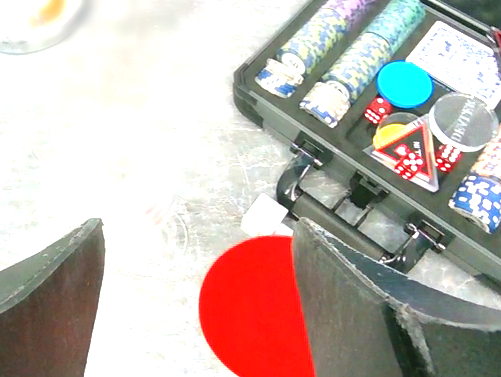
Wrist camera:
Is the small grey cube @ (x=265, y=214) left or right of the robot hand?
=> right
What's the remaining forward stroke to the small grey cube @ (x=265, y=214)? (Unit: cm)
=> 13.6
